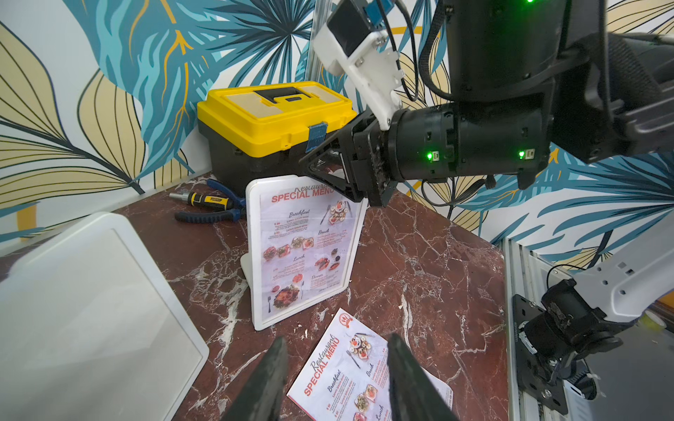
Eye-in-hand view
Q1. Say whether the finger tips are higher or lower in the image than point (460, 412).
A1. higher

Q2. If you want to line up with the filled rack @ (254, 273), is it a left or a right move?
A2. left

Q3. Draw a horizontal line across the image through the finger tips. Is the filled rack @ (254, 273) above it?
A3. yes

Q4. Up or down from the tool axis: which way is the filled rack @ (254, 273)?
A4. down

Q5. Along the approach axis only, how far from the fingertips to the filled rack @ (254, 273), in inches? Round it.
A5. about 6 in

